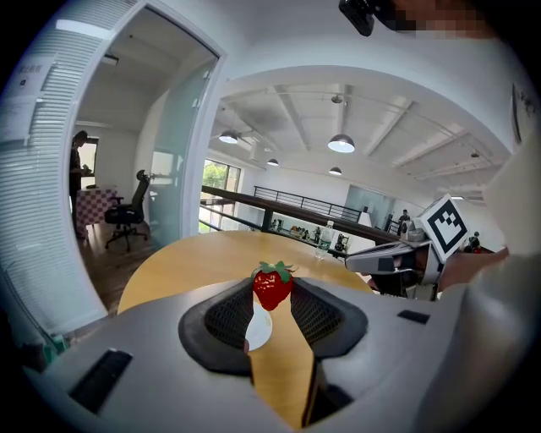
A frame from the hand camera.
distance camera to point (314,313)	7.0 centimetres
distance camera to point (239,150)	523.1 centimetres
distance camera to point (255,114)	352.9 centimetres
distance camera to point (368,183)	507.8 centimetres
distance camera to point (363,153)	488.2 centimetres
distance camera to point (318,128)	398.5 centimetres
